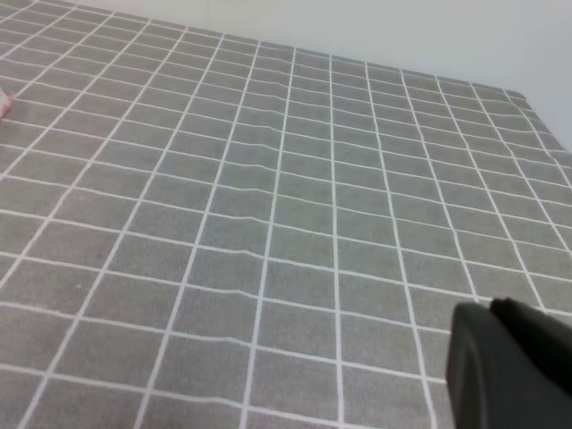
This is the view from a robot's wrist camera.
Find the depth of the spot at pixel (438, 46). Approx. 55.2 centimetres
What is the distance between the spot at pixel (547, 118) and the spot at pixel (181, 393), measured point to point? Approx. 51.5 centimetres
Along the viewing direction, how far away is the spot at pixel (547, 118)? Approx. 57.3 centimetres
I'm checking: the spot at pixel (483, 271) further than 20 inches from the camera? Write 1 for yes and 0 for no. 0
